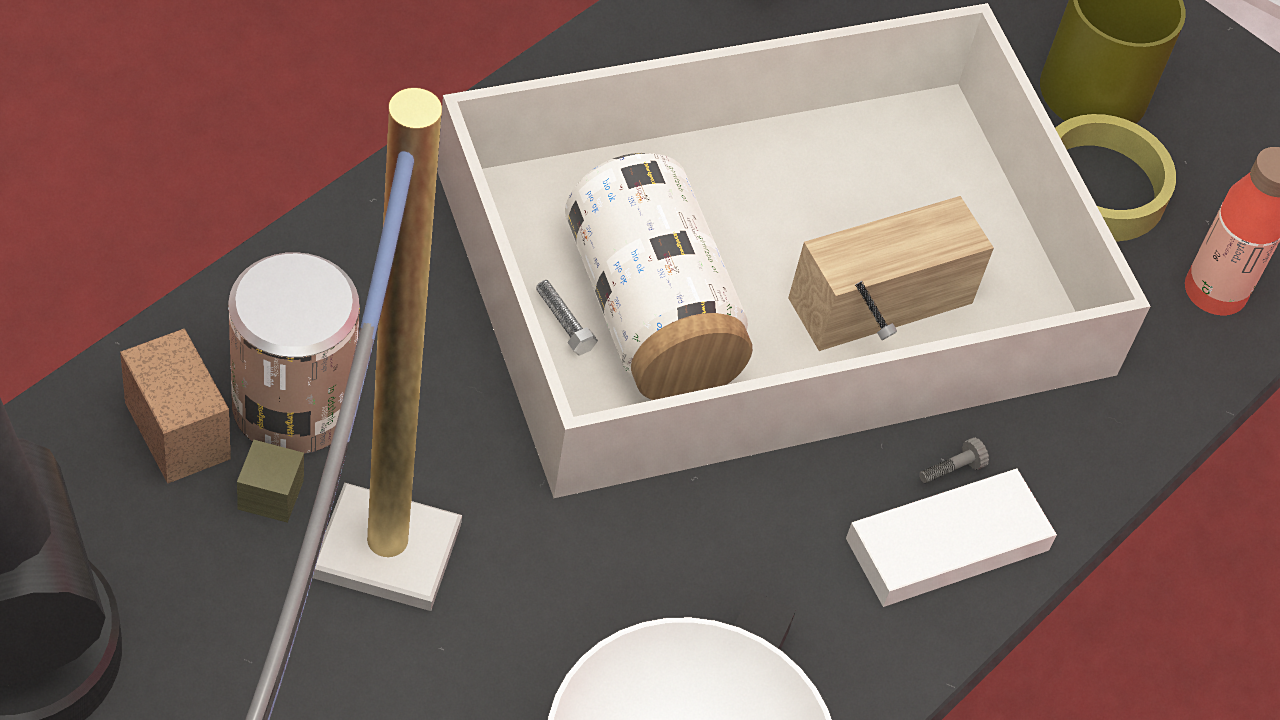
<question>Tell me if the surface at (442, 700) is nearer to the camera than 3 meters.</question>
<answer>yes</answer>
<question>Tell me if the box at pixel (176, 405) is nearer to the camera than 3 meters.</question>
<answer>yes</answer>
<question>Tell me if the bolt at pixel (874, 309) is nearer to the camera than 0.9 meters.</question>
<answer>no</answer>
<question>Tell me if the surface at (346, 307) is nearer to the camera than 0.97 meters.</question>
<answer>no</answer>
